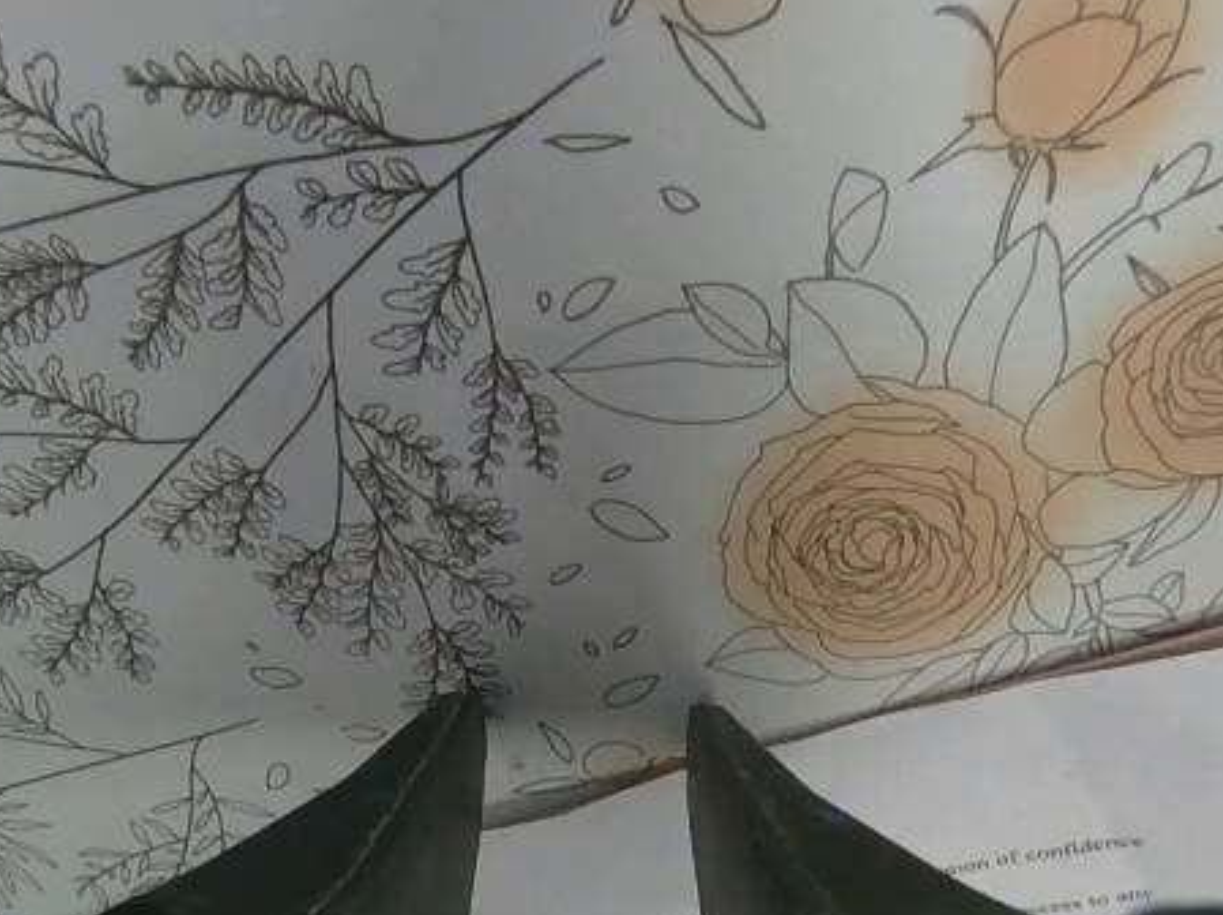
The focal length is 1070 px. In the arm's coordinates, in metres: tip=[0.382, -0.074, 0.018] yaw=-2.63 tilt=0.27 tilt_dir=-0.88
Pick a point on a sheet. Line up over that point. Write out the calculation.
Sheet: at (1107, 796)
Where the gripper would land: (582, 716)
Gap right in the image ≈ 0.075 m
Gap up in the image ≈ -0.011 m
Image right, in the arm's axes = (cos(yaw), sin(yaw)) = (cos(-2.63), sin(-2.63)) = (-0.872, -0.490)
Image up, in the arm's axes = (-sin(yaw), cos(yaw)) = (0.490, -0.872)
Move = gap right * image right + gap up * image up = 0.075 * (-0.872, -0.490) + (-0.011) * (0.490, -0.872) = (-0.071, -0.027) m
New position = tip + move = (0.382, -0.074) + (-0.071, -0.027) = (0.311, -0.101) m
Distance to move = sqrt((-0.071)^2 + (-0.027)^2) = 0.076 m
Lined up before moving (within 0.02 m)? 0.076 >= 0.02, so no
